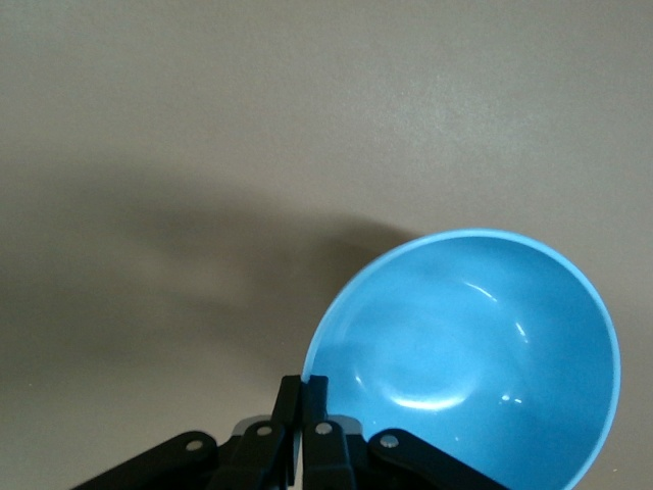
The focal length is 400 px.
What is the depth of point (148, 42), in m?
0.22
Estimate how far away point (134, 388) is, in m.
0.27
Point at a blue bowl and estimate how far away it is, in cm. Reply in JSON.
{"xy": [470, 341], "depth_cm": 19.1}
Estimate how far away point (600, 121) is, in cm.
24.3
